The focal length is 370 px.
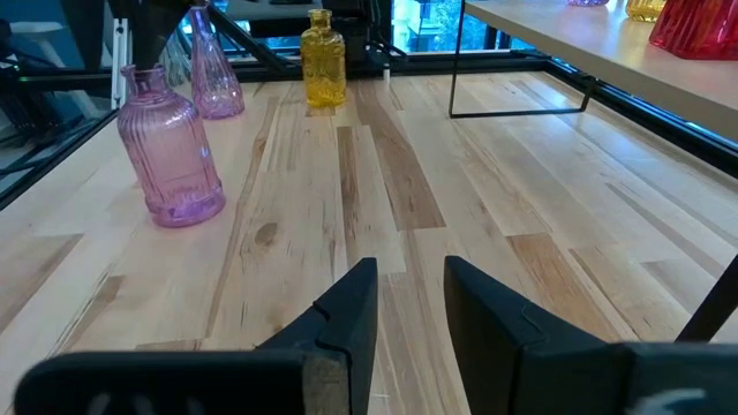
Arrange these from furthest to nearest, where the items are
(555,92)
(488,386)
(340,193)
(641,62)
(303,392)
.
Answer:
(555,92) → (340,193) → (641,62) → (488,386) → (303,392)

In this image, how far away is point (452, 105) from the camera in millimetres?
537

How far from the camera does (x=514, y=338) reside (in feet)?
0.206

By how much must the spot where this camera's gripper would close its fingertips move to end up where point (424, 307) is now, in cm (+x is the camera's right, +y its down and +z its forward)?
(2.3, 4.8, 14.3)

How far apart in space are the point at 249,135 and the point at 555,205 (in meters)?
0.369

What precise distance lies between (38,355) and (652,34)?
0.441 m

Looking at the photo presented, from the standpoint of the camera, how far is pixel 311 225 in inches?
12.93

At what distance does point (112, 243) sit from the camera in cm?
30.9

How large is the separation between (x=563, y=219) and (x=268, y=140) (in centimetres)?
34.8

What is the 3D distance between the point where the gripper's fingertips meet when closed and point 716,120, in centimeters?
15.2

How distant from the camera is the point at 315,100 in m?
0.569

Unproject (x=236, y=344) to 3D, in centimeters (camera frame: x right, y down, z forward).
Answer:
(-8.5, 8.3, 22.9)

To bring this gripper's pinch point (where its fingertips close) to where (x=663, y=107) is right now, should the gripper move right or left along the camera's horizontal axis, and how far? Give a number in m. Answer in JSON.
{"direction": "right", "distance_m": 0.130}

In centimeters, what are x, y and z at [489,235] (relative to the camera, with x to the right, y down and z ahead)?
(9.6, 2.3, 31.5)

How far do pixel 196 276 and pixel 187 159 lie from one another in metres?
0.097

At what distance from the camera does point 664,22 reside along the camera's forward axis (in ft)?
0.777

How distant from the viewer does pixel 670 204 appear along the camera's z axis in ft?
1.146

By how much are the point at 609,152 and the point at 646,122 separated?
0.396 ft

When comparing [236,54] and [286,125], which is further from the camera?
[236,54]

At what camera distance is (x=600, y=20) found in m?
0.325

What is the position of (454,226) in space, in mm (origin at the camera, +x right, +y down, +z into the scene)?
(69, 16, 325)

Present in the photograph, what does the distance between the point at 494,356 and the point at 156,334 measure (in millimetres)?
236

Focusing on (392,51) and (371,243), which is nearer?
(371,243)

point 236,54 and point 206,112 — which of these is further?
point 236,54

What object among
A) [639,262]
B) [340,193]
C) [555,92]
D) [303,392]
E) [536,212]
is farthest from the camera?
[555,92]

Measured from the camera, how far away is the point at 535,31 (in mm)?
293

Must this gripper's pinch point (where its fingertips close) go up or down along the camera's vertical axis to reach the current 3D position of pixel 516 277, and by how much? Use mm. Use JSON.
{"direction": "down", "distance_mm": 32}
